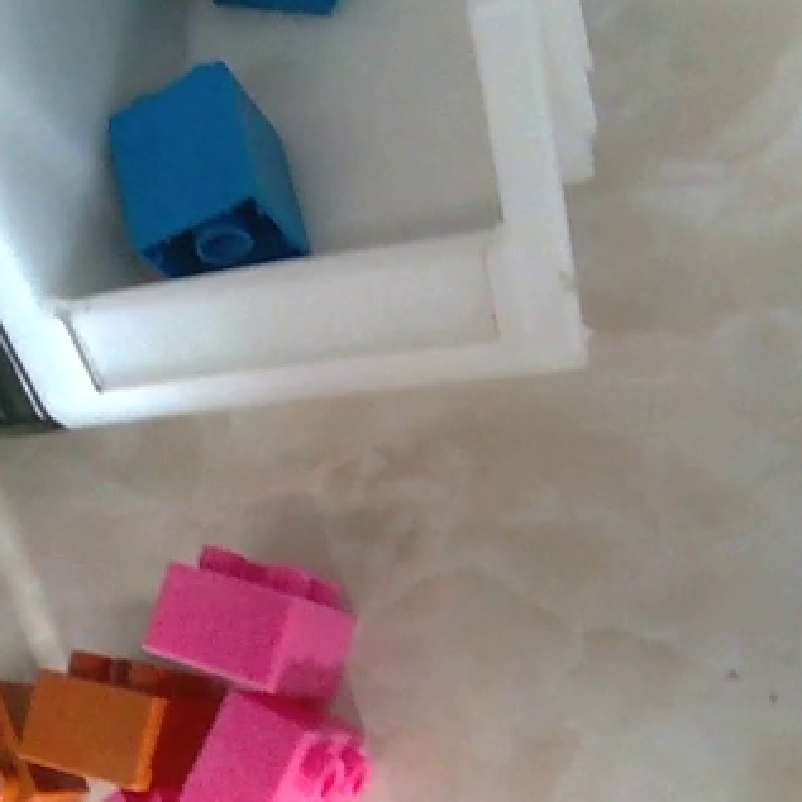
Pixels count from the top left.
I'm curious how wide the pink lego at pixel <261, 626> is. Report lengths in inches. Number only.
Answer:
1.0
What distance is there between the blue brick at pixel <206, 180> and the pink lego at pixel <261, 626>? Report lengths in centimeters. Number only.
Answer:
10.0
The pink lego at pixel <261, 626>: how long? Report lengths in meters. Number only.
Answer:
0.042
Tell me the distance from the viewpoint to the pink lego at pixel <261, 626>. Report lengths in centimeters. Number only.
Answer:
19.5
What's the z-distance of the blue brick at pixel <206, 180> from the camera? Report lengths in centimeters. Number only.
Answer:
22.0
